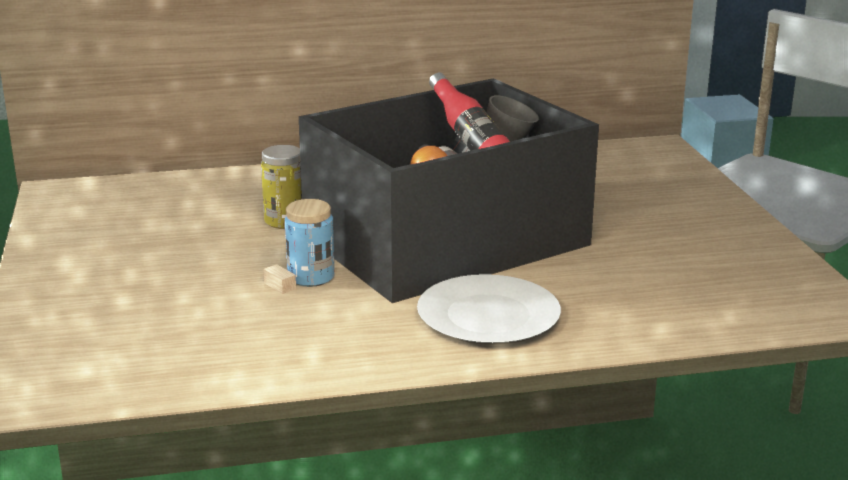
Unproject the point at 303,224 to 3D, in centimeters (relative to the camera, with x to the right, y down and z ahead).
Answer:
(-18.8, -2.4, 187.5)

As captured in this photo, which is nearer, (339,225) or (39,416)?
(39,416)

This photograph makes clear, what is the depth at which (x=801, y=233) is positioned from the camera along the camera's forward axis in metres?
2.755

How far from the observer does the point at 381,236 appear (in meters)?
1.850

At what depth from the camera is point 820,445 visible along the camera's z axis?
9.145 feet

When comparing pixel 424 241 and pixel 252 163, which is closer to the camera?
pixel 424 241

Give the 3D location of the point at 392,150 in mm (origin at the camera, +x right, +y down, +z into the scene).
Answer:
(-56, -158, 2123)

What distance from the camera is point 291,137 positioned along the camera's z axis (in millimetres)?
2415

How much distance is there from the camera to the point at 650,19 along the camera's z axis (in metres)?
2.466

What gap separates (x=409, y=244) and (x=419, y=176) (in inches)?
4.34

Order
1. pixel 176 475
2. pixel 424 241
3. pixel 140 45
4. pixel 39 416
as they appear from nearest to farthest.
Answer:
1. pixel 39 416
2. pixel 424 241
3. pixel 140 45
4. pixel 176 475

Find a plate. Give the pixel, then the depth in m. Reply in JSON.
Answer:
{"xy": [488, 308], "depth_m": 1.848}

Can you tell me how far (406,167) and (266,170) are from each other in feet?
1.241

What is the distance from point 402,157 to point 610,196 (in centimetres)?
41.4

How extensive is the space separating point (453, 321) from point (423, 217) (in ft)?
0.548

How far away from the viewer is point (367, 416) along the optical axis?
2.729 metres

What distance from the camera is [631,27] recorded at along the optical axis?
2.465 metres

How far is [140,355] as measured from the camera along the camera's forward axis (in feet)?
5.662
